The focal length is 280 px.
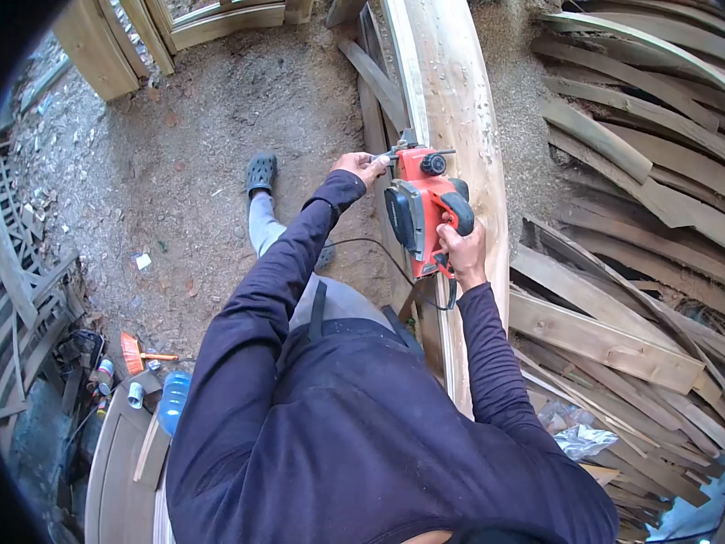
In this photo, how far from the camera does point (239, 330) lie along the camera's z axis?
29.3 centimetres

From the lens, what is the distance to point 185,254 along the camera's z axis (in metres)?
1.13

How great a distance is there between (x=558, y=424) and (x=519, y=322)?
76.9cm

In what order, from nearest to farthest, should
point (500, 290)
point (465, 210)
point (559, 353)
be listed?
1. point (465, 210)
2. point (500, 290)
3. point (559, 353)

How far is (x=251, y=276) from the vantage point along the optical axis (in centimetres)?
34.4

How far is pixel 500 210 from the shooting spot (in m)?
0.62

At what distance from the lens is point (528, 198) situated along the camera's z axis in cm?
141.7

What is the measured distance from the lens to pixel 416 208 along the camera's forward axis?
0.47m

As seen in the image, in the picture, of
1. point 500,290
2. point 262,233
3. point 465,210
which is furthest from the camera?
point 262,233

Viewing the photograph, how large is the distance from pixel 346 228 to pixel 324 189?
0.90 meters

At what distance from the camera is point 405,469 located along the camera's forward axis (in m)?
0.17

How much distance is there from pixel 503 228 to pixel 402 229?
32.4cm

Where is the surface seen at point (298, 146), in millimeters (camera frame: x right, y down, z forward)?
(-284, -537, 1095)

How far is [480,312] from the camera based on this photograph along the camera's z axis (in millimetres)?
418

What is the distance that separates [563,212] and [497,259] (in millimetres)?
1260

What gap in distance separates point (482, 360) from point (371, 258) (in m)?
1.04

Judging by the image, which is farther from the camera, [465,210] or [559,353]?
[559,353]

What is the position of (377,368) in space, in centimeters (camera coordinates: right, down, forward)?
(1.8, 12.5, 34.9)

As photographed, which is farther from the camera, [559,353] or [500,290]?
[559,353]

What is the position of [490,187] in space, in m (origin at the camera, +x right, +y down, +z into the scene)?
(0.301, -0.207, 0.597)

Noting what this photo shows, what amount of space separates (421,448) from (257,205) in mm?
963

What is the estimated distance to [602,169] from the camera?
97.9 cm

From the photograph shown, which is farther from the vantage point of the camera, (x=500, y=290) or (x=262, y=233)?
(x=262, y=233)
